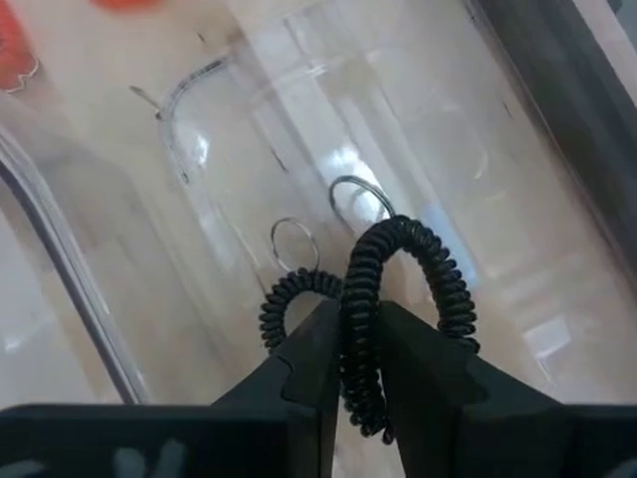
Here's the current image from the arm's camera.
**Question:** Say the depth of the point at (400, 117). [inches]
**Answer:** 7.1 in

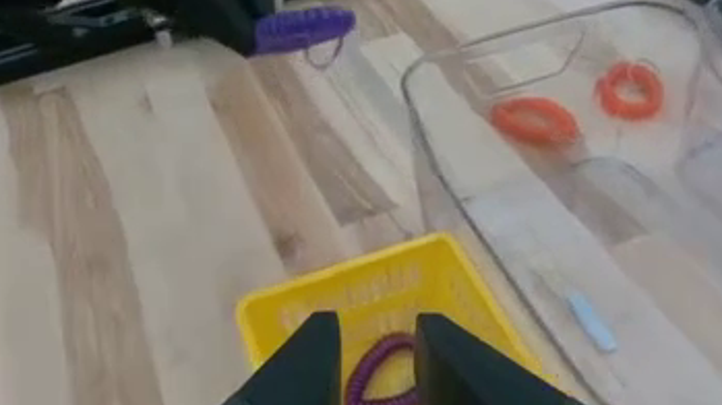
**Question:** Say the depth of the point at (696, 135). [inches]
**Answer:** 18.1 in

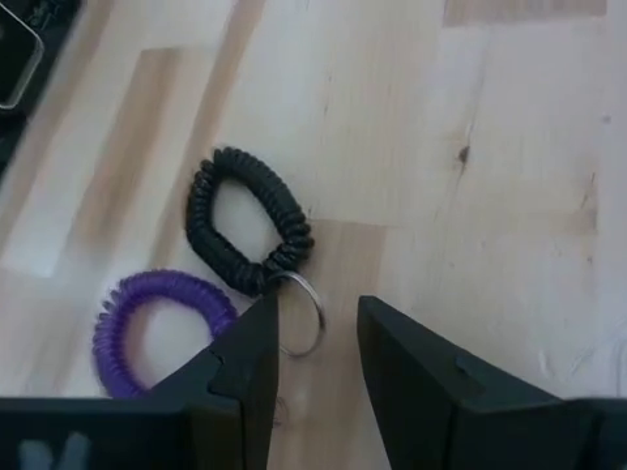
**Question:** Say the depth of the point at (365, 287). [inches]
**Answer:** 4.9 in

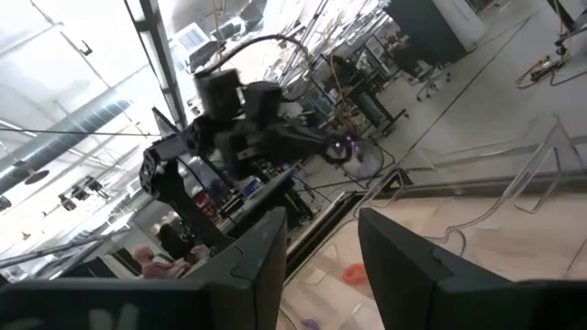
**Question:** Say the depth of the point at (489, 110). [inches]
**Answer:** 118.8 in

